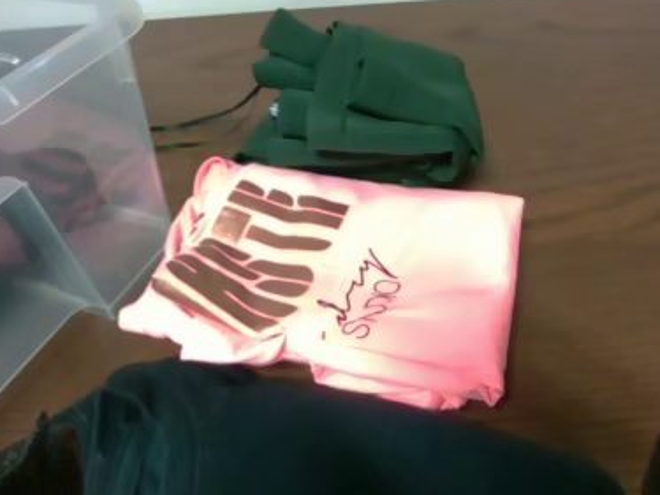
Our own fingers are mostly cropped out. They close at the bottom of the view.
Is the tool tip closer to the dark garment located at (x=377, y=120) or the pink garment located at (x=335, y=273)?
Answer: The pink garment.
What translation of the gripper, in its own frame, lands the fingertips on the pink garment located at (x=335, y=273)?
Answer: 14 mm left, then 43 mm down, then 168 mm forward.
